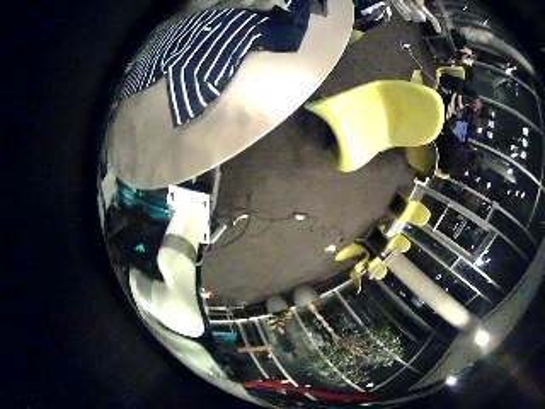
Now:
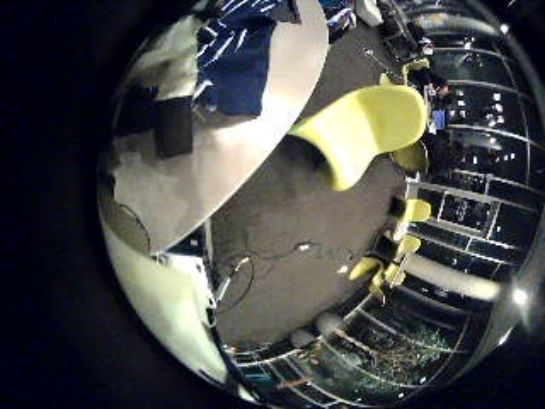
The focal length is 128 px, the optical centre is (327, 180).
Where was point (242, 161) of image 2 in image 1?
[259, 118]
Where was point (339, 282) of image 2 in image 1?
[324, 259]
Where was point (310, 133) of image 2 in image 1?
[326, 111]
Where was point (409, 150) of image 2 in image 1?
[423, 153]
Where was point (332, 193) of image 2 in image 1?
[338, 173]
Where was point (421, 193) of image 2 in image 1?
[426, 199]
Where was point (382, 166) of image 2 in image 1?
[393, 160]
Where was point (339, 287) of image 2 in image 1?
[323, 264]
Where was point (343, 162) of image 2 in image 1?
[351, 145]
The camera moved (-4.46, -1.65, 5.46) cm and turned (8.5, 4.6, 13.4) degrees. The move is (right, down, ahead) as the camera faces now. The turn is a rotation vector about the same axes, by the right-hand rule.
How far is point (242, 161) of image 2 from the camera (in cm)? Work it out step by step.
Match in image 1: (259, 118)
Lens distortion: too large to triangulate
Estimated depth: about 17.2 cm
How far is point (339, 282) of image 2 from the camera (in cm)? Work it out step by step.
Match in image 1: (324, 259)
Lens distortion: too large to triangulate
Estimated depth: about 182.7 cm
